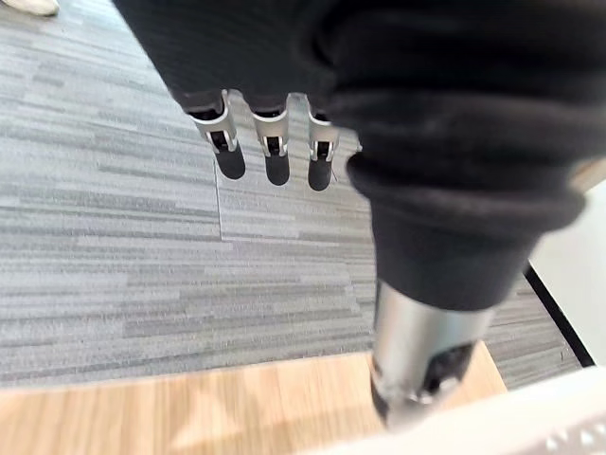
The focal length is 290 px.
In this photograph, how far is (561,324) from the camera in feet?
3.770

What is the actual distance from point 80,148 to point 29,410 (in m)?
0.770

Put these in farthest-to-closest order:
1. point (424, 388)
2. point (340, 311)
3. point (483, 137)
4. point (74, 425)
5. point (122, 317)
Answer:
1. point (340, 311)
2. point (122, 317)
3. point (74, 425)
4. point (424, 388)
5. point (483, 137)

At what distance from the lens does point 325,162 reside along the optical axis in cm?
16.3

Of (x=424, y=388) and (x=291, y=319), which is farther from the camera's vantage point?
(x=291, y=319)

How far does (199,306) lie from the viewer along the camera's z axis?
0.613m

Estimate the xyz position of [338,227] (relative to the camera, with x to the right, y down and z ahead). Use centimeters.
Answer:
(9.9, -3.2, 93.1)

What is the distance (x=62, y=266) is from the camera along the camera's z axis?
0.556m

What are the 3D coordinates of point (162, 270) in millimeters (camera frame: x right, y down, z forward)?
(-316, 73, 622)

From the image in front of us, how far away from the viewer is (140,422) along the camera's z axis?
6.37 inches

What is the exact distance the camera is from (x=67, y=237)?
0.585 m

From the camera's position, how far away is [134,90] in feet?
2.968

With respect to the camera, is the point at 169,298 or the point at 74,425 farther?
the point at 169,298

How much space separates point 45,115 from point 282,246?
27.17 inches

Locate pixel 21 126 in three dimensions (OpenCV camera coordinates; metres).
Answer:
(-0.688, -0.266, 0.681)

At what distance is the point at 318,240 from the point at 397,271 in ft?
2.615

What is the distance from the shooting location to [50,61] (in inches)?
32.86

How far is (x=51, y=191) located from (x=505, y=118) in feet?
2.735

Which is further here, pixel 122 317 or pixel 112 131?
pixel 112 131

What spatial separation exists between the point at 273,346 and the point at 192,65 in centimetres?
62.9

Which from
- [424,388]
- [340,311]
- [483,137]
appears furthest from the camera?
[340,311]

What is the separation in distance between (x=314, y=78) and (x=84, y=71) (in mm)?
1154

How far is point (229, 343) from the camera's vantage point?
0.594 metres
